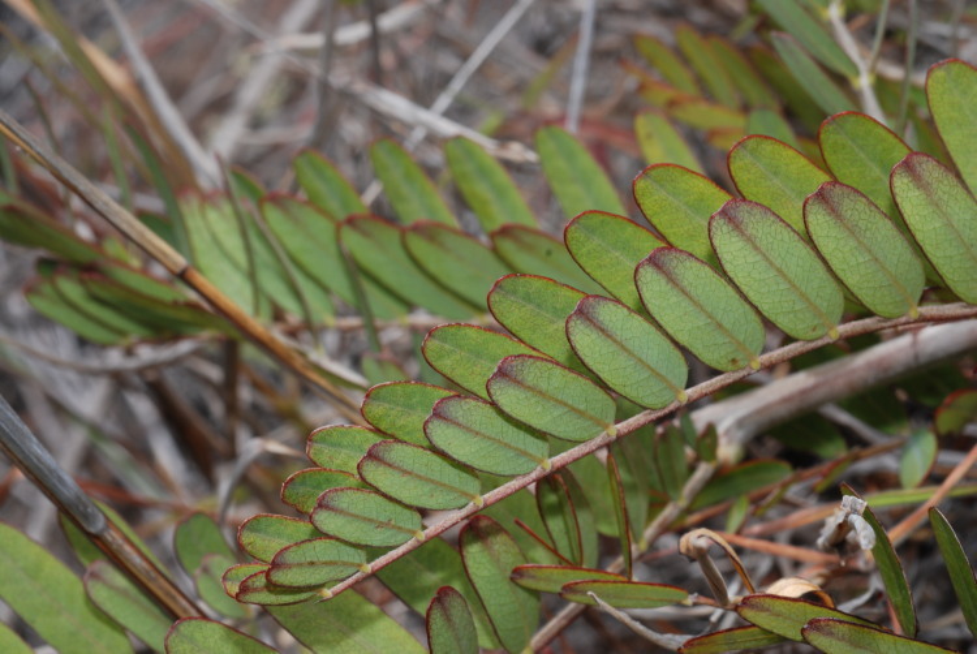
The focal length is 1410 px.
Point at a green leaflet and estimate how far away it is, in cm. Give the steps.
Pixel: (322, 253)
Edge pixels: (265, 199), (394, 317)
Size in the image = √((394 - 265)² + (317 - 199)²) = 175 px
Real size ≈ 2.2 cm
Distance from the camera = focal length × real size / size in the image = 1410 × 2.2 / 175 = 17.7 cm
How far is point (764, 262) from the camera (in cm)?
13.1
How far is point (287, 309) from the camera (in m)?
0.183
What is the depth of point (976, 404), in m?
0.151
